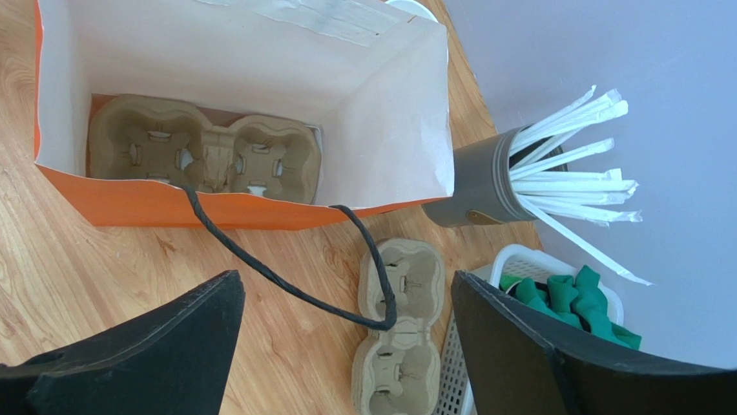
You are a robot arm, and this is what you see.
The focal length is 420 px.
Reading this image like a line of English text, which would you reach first, the spare cup carrier at x=398, y=349 or the tan cup carrier at x=204, y=153? the tan cup carrier
For someone opposite the camera, to bring the tan cup carrier at x=204, y=153 closer to the spare cup carrier at x=398, y=349, should I say move it to your right or left? left
